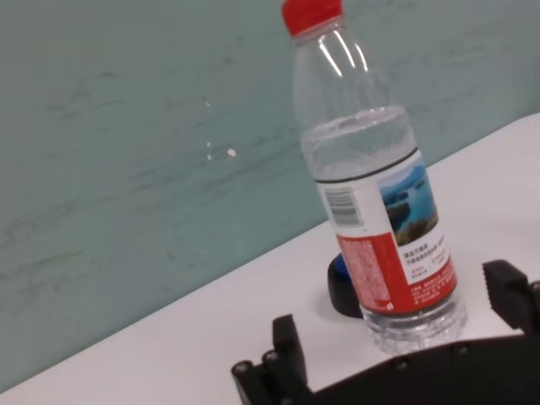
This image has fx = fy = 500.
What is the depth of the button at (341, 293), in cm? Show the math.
Physical span: about 4.7 cm
Endpoints: (330, 263), (350, 317)
Span in the image = sqrt((350 - 330)^2 + (317 - 263)^2) = 58 px
Depth = focal length * physical span / span in the image = 500 * 4.7 / 58 = 40.5 cm
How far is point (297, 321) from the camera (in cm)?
42.0
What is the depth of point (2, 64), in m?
0.459
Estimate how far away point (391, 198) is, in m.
0.282
